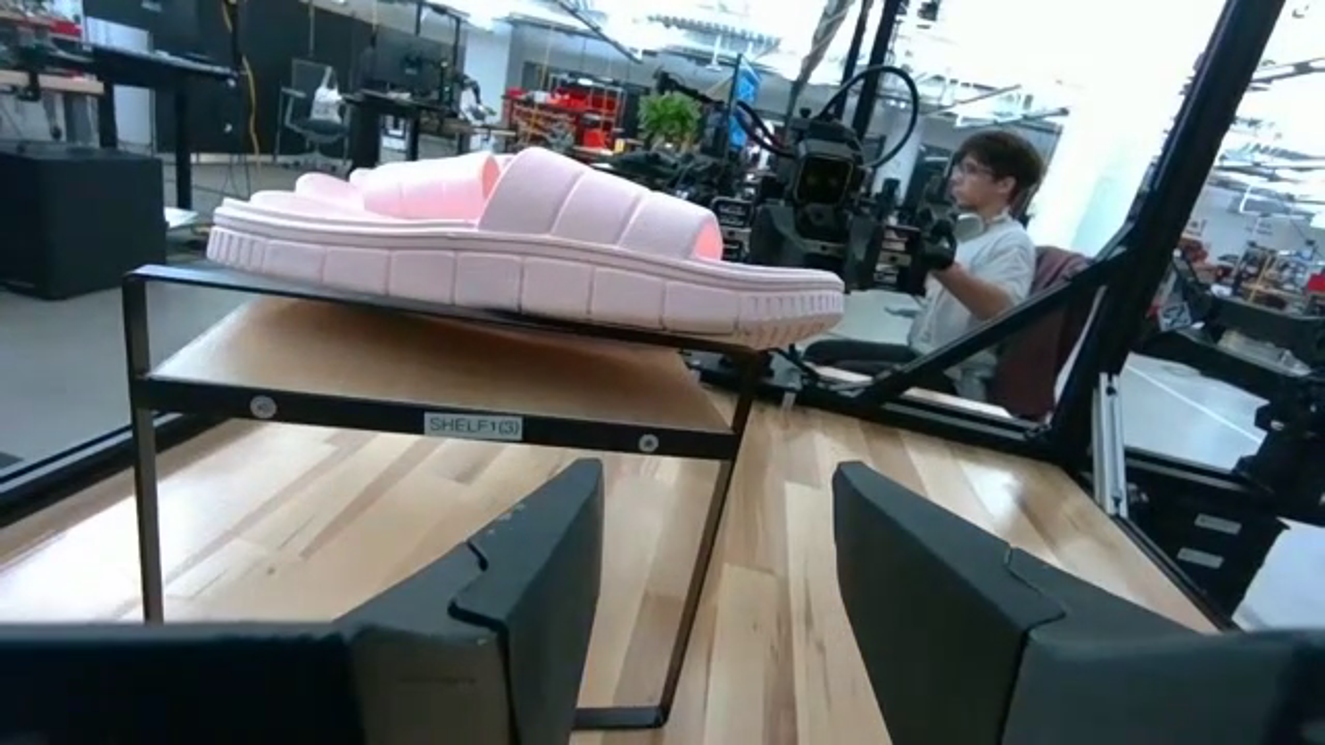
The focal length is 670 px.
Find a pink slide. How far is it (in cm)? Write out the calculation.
Position in the image: (526, 234)
Edges: (520, 312), (542, 150)
Apparent span = √((542 - 520)² + (312 - 150)²) = 163 px
True span ≈ 5.8 cm
Depth = focal length · true span / apparent span = 670 · 5.8 / 163 = 23.8 cm
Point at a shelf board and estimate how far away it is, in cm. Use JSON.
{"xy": [286, 344], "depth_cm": 24.7}
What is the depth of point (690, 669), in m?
0.34
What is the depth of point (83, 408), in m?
2.11
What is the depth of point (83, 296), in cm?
292.8
